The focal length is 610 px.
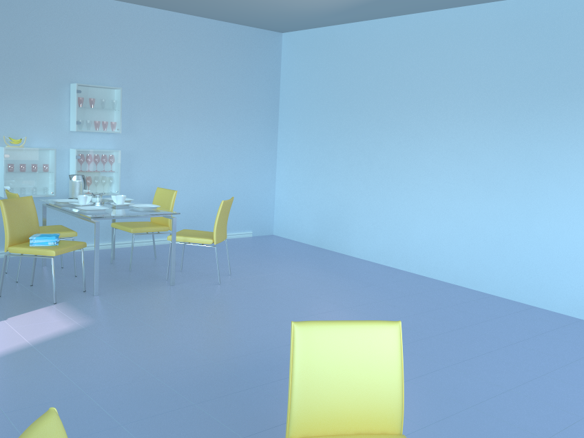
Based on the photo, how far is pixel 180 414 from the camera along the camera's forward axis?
9.04 feet

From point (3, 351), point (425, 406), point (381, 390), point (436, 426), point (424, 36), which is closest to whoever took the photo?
point (381, 390)

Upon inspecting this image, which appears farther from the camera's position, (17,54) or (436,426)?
(17,54)

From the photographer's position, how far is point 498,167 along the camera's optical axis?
16.6ft

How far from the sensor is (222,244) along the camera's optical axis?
6.95m

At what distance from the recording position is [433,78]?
5622mm

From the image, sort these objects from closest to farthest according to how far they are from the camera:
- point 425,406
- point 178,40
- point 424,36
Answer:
1. point 425,406
2. point 424,36
3. point 178,40

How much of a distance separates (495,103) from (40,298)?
12.8 feet

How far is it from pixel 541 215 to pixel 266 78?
3.85 metres

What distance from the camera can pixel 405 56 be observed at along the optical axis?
5905 mm

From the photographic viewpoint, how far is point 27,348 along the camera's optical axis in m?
3.47

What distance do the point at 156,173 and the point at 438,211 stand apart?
119 inches

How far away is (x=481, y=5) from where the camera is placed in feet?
17.3

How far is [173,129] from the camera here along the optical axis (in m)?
6.68

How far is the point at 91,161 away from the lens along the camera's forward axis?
5993 millimetres

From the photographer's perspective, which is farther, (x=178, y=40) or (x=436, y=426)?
(x=178, y=40)

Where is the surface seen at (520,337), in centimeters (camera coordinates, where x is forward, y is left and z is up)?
(404, -153, -79)

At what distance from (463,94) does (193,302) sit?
116 inches

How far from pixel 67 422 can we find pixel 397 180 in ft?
13.4

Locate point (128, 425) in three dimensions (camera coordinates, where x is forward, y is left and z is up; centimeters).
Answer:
(264, 69, -87)

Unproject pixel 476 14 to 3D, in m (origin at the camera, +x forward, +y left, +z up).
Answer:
(5.32, -1.63, 1.81)

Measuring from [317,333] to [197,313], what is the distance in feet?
8.41

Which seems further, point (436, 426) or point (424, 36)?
point (424, 36)
